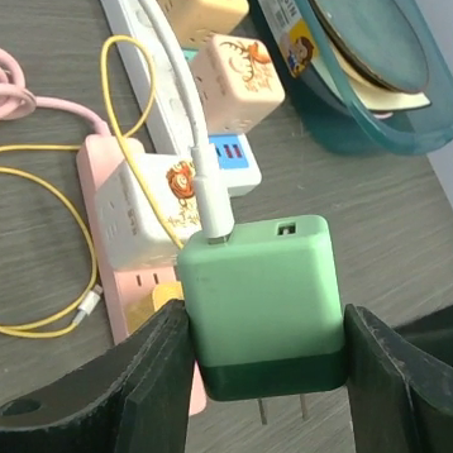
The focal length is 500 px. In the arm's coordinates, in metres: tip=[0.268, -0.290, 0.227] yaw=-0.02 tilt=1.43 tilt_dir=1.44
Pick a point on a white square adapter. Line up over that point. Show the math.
White square adapter: at (137, 242)
Going straight down, the gripper lands at: (269, 318)
Gap right in the picture ≈ 0.002 m
Gap up in the picture ≈ 0.089 m
Picture right, in the arm's axes = (cos(yaw), sin(yaw)) = (cos(-0.02), sin(-0.02)) = (1.000, -0.020)
Picture up, in the arm's axes = (-sin(yaw), cos(yaw)) = (0.020, 1.000)
Move = gap right × picture right + gap up × picture up = 0.002 × (1.000, -0.020) + 0.089 × (0.020, 1.000) = (0.004, 0.089) m
New position = tip + move = (0.268, -0.290) + (0.004, 0.089) = (0.272, -0.201) m
Distance to move = √(0.004² + 0.089²) = 0.089 m
Lined up already (within 0.02 m)? 0.089 ≥ 0.02, so no
